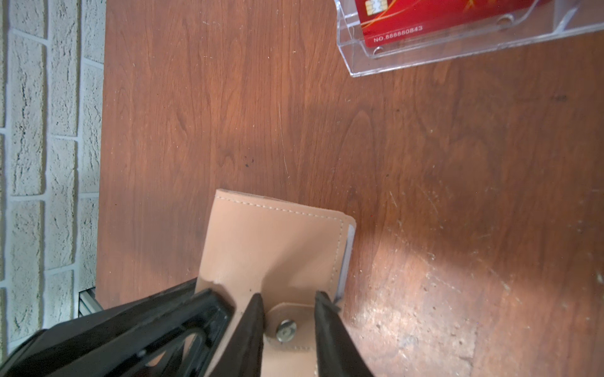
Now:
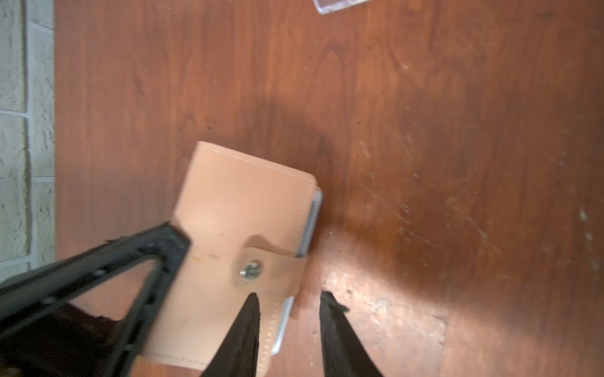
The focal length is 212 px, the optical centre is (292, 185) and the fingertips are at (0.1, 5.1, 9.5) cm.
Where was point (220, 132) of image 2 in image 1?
[257, 170]
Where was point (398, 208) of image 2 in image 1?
[424, 254]
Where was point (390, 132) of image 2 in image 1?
[417, 186]
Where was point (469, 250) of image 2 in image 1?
[492, 299]
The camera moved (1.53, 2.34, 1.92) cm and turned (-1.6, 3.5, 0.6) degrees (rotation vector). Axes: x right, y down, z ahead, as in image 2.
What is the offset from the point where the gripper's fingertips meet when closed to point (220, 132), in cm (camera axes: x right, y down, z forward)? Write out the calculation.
Same point in image 1: (257, 170)
Lens distortion: small, but non-square pixels can throw off triangulation
Depth ≈ 17.7 cm
Right of the camera ≈ -5.9 cm
Down from the camera ≈ -4.1 cm
From the fingertips = (right, down, depth) − fingertips = (-5.9, -4.1, 17.7) − (0.1, 5.1, 9.5) = (-6.0, -9.2, 8.2) cm
Is that point where the fingertips would close? no
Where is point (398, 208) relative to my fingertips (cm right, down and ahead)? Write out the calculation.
Same point in image 1: (424, 254)
Lens distortion: small, but non-square pixels can throw off triangulation
Depth ≈ 11.7 cm
Right of the camera = (x − centre x) × depth / focal length = (398 − 292) × 11.7 / 212 = 5.8 cm
Down from the camera = (y − centre y) × depth / focal length = (208 − 185) × 11.7 / 212 = 1.3 cm
From the fingertips = (right, down, depth) − fingertips = (5.8, 1.3, 11.7) − (0.1, 5.1, 9.5) = (5.7, -3.8, 2.2) cm
Is that point where the fingertips would close? no
